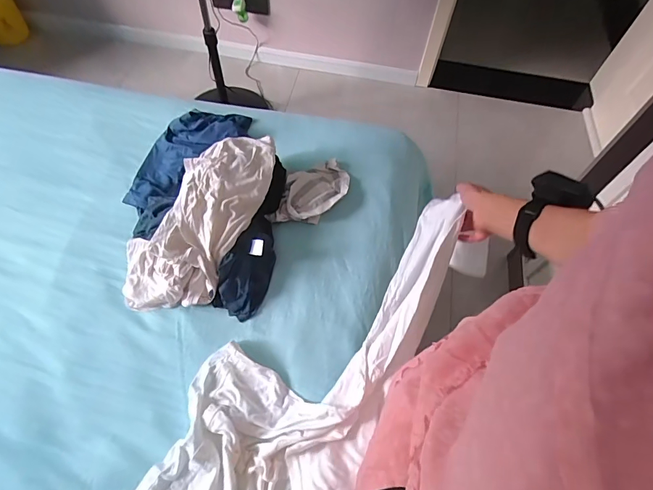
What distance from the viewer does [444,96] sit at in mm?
1840

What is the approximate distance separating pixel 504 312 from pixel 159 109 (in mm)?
974

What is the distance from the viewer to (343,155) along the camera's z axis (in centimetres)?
93.6

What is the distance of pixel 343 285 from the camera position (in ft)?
2.674

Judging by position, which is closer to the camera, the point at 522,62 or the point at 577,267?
the point at 577,267

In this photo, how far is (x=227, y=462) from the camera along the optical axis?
2.085 ft

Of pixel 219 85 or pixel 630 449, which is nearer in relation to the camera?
pixel 630 449

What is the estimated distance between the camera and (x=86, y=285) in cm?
79.3

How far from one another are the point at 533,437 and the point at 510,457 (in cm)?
1.3

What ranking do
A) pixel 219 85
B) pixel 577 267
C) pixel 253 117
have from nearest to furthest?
pixel 577 267, pixel 253 117, pixel 219 85

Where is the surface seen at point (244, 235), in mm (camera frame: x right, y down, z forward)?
(-161, -19, 794)

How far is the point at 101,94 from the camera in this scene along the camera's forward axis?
104.1 cm

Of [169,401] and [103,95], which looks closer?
[169,401]

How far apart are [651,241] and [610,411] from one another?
0.063 meters

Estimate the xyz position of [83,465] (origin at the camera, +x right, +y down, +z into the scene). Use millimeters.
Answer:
(-393, 357, 651)

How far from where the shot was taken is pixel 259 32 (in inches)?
68.66

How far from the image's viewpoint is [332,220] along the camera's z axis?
87.2 cm

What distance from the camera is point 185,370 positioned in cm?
73.1

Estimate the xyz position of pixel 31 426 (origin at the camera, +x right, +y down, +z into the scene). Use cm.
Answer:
(-49.3, 30.3, 67.3)

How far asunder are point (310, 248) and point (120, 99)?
645 mm

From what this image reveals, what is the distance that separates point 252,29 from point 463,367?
179.5cm

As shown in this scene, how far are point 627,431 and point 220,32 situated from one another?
190.4 cm

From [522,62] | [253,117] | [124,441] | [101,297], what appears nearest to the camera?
[124,441]
